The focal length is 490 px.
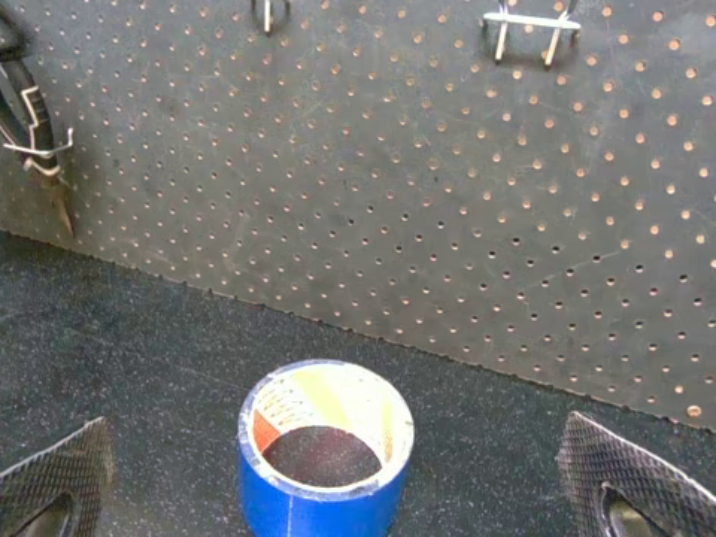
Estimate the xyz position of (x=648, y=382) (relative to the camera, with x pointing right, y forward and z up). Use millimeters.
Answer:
(203, 348, -80)

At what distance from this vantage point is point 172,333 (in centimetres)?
37.1

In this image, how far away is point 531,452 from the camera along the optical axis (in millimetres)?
313

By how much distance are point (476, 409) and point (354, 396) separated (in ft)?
0.331

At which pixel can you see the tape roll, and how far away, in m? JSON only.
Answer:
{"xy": [321, 446], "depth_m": 0.292}

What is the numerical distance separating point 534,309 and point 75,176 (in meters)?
0.403

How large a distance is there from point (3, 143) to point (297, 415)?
385mm

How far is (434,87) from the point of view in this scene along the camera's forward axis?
0.320 meters

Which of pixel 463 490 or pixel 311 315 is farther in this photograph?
pixel 311 315

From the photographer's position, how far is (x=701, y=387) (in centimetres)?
33.8

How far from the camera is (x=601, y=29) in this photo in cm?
28.4

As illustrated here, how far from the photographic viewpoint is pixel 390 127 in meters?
0.337

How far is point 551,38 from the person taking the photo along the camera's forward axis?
292 mm

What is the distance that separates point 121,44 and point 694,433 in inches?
19.97

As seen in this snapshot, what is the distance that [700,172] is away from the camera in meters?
0.295

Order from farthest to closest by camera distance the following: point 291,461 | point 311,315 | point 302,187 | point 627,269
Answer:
point 311,315
point 302,187
point 627,269
point 291,461

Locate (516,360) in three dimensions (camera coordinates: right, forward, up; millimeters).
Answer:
(119, 370, -69)

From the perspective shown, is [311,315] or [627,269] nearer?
[627,269]
